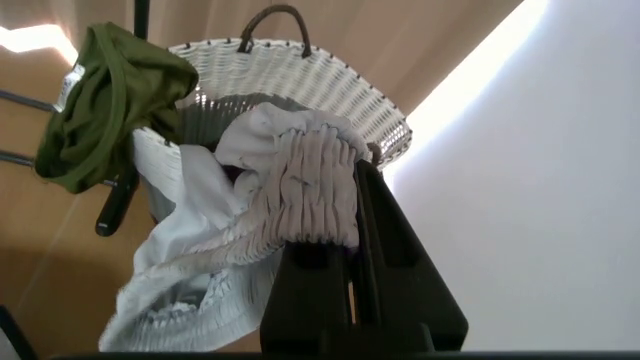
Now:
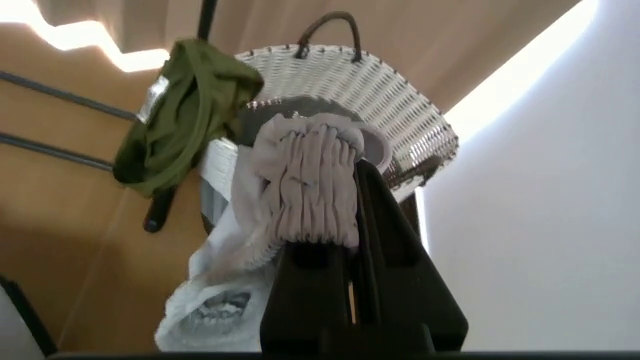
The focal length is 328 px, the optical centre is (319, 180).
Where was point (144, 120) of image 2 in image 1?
[61, 110]
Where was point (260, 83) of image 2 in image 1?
[194, 74]
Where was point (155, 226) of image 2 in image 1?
[107, 229]
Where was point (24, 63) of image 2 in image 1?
out of view
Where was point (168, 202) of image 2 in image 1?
[123, 205]
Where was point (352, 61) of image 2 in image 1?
[302, 56]
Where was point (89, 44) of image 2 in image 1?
[45, 46]
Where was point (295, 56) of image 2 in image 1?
[239, 50]
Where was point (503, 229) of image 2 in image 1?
[467, 226]
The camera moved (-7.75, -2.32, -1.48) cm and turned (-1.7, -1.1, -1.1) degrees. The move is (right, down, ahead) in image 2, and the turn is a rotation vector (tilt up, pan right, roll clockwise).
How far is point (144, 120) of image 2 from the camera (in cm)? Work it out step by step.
In image 1: (61, 110)
Lens distortion: small
Without the rotation = (61, 110) rotated by (1.7, 1.1, 1.1) degrees = (71, 96)
Parallax in x = 71 − 144 = -73 px
Pixels from centre = 71 − 319 = -248 px
Depth = (focal length × move right − pixels from centre × move ahead) ÷ parallax = (328 × (-7.75) − (-248) × (-1.48)) ÷ (-73) = (-2542 − 367.04) ÷ (-73) = -2909.04 ÷ (-73) = 39.8 cm
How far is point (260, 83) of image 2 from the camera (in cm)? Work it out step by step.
In image 1: (194, 74)
Lens distortion: small
Without the rotation = (194, 74) rotated by (1.7, 1.1, 1.1) degrees = (202, 62)
Parallax in x = 202 − 260 = -58 px
Pixels from centre = 202 − 319 = -117 px
Depth = (focal length × move right − pixels from centre × move ahead) ÷ parallax = (328 × (-7.75) − (-117) × (-1.48)) ÷ (-58) = (-2542 − 173.16) ÷ (-58) = -2715.16 ÷ (-58) = 46.8 cm
